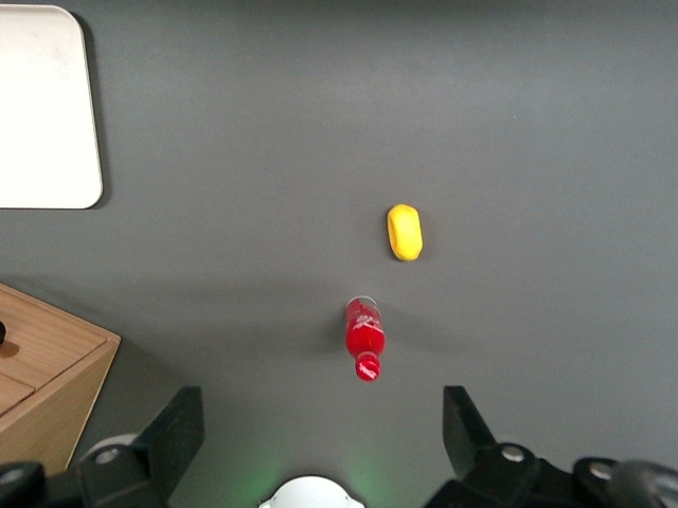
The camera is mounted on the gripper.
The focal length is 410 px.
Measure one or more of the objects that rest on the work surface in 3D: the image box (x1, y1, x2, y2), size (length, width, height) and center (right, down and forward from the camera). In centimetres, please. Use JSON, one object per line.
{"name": "red bottle", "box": [345, 296, 386, 382], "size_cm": [4.9, 3.9, 18.9], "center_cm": [3.3, 10.2, 55.1]}
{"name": "yellow object", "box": [388, 204, 423, 261], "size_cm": [8.0, 4.5, 4.6], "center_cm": [9.3, -3.3, 59.3]}

